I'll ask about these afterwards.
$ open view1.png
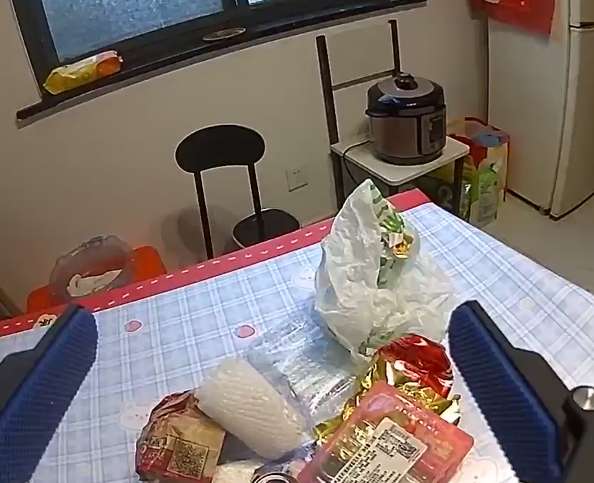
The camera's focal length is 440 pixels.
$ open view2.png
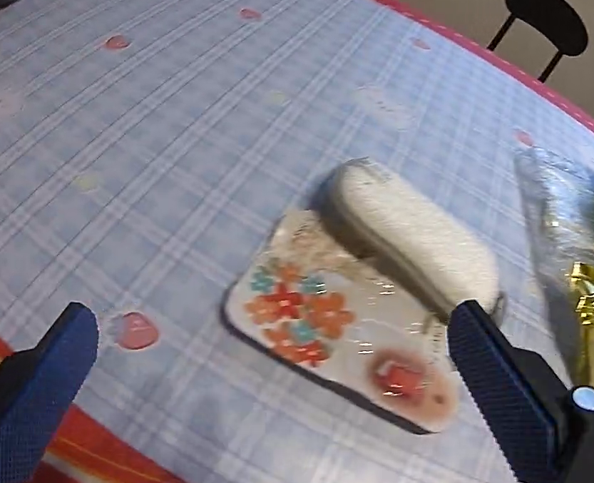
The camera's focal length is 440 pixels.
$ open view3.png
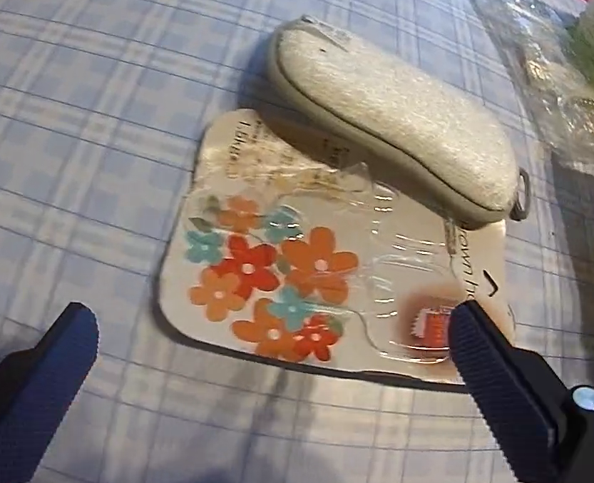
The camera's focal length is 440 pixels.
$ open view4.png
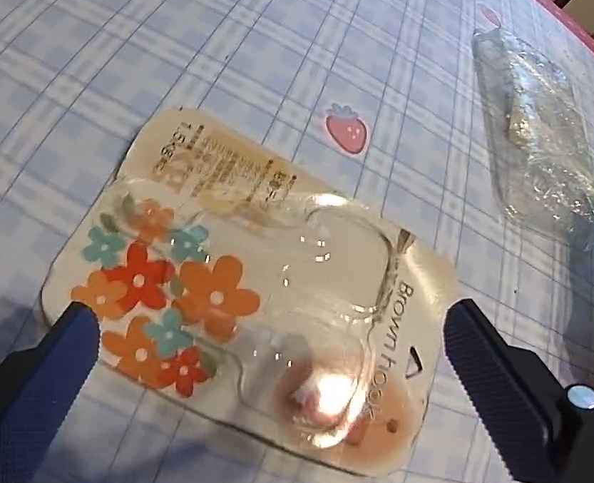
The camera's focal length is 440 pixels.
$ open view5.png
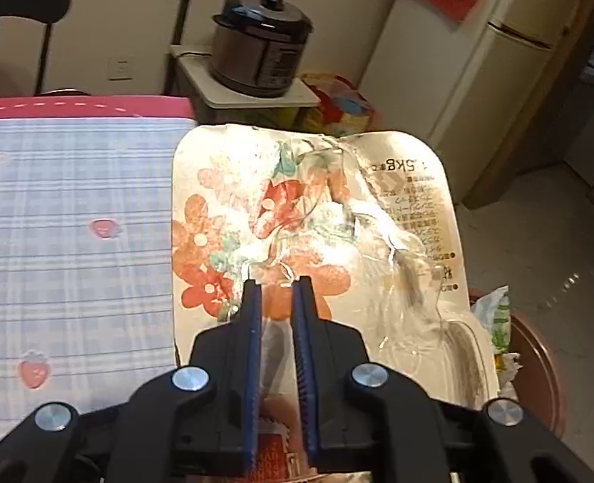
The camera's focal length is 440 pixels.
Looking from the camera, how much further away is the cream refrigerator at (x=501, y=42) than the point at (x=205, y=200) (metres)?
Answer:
1.09 metres
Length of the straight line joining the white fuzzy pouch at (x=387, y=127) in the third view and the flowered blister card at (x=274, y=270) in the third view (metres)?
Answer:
0.08 metres
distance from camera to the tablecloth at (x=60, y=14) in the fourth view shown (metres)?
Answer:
0.18 metres
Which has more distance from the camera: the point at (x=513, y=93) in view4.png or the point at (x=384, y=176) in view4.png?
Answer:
the point at (x=513, y=93) in view4.png
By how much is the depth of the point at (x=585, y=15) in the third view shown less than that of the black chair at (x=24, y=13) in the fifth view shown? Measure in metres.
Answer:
0.43 metres
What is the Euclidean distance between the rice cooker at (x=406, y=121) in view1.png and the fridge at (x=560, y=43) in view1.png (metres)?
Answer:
0.73 metres
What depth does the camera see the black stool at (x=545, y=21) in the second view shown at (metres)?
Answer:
0.86 metres
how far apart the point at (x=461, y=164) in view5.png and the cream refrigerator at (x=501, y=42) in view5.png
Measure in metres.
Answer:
0.59 metres
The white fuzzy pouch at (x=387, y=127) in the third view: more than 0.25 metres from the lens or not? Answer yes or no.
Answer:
no
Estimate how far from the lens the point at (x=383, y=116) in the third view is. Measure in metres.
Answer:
0.19 metres
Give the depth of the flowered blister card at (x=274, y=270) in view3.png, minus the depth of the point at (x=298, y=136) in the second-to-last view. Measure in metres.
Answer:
-0.04 metres
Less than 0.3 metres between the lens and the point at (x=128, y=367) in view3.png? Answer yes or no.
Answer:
yes
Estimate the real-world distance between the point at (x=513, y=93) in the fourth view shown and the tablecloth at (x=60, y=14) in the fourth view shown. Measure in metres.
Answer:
0.32 metres
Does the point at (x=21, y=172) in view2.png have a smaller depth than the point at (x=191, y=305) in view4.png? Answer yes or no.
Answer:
no
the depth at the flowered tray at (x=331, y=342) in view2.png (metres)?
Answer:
0.27 metres
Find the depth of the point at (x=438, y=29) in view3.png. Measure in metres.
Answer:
0.29 metres
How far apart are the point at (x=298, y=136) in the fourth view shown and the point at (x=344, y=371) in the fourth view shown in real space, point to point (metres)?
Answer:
0.11 metres
